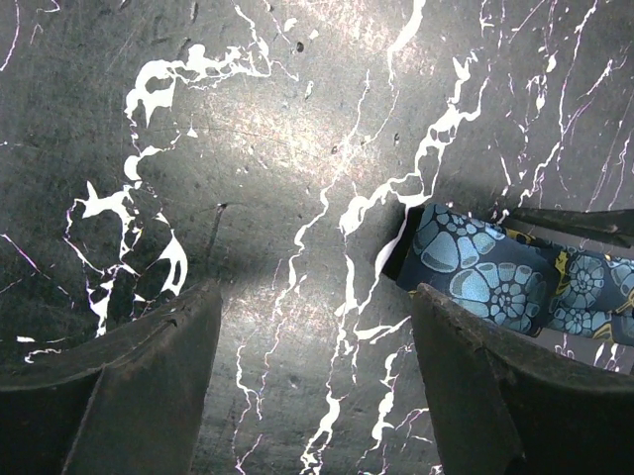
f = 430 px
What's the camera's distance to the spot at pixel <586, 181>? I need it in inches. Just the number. 10.4
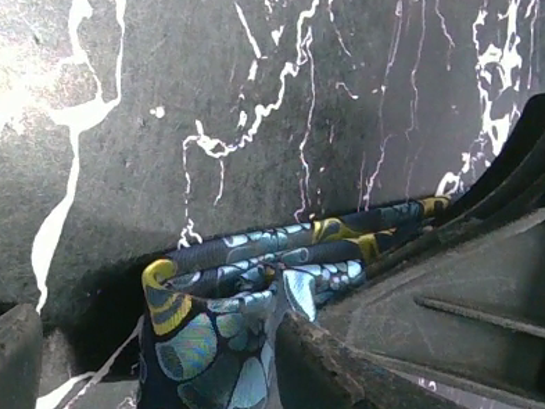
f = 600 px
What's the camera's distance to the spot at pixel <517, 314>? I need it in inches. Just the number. 7.8
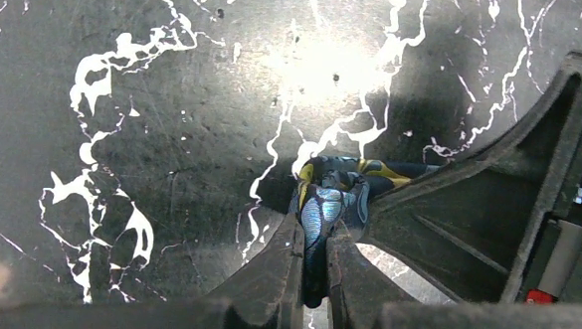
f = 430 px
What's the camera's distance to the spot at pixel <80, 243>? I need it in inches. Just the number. 8.3
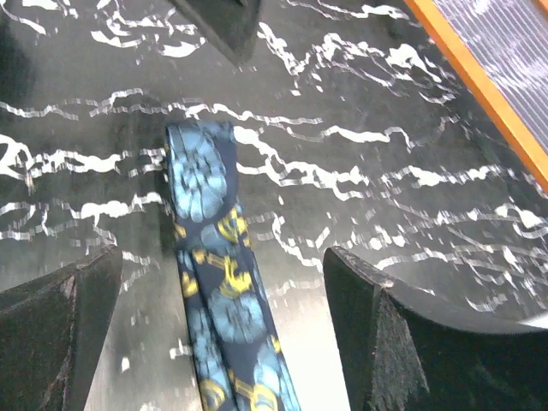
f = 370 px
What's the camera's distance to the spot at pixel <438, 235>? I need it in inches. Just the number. 12.5
